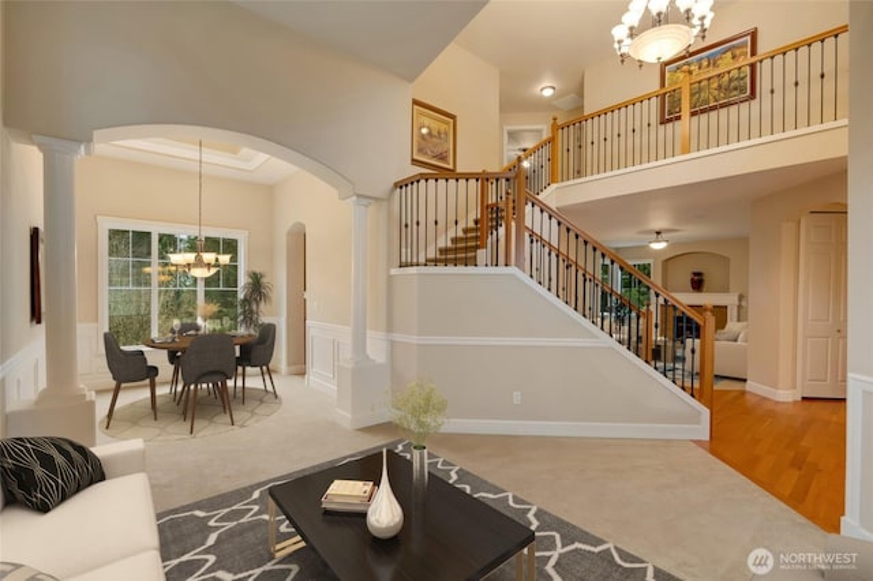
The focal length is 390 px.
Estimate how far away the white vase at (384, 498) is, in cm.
163.4
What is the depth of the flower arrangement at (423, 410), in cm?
184.3
